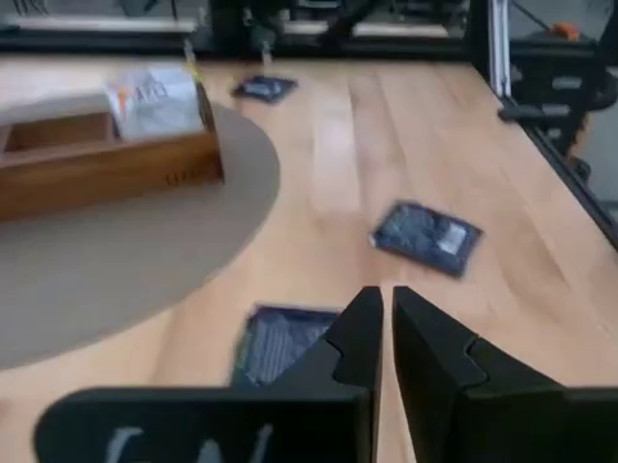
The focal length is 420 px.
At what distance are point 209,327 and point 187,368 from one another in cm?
2.9

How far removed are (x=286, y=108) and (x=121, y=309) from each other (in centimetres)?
30.7

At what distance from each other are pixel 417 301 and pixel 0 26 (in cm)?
81.4

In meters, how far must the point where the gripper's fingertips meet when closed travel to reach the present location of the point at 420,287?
0.189

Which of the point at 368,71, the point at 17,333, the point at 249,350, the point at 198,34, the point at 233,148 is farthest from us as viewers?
the point at 198,34

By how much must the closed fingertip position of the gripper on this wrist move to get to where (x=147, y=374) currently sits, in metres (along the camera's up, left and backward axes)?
(-0.061, 0.111, -0.136)

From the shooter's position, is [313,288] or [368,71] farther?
[368,71]

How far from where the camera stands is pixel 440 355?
6.6 cm

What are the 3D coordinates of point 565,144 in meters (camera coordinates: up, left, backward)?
(0.150, -0.442, -0.675)

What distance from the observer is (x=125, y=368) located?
24.7 cm

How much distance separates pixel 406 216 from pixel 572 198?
0.165 meters

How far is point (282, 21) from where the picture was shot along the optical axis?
0.686m

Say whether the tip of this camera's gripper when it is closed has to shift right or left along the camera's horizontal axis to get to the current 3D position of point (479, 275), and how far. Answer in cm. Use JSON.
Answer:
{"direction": "right", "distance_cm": 10.3}

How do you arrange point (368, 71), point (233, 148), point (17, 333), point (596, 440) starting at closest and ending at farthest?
point (596, 440)
point (17, 333)
point (233, 148)
point (368, 71)

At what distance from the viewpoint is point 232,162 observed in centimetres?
40.9

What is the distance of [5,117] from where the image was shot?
18.88 inches

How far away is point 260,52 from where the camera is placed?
60.4cm

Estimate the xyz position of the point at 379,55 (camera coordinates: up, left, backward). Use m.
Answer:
(0.263, -0.106, -0.617)

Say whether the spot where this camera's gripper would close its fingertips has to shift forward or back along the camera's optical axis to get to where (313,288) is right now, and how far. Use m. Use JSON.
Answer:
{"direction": "forward", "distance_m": 0.181}

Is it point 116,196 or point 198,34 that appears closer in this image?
point 116,196

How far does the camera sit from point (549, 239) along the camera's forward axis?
32.1 cm

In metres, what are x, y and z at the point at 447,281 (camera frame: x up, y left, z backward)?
(-0.035, -0.099, -0.290)

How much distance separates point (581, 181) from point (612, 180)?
1.822 m

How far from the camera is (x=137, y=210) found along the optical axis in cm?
35.6

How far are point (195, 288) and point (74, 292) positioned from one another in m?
0.078

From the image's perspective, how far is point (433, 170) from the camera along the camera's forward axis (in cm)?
39.7

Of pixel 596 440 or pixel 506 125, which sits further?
pixel 506 125
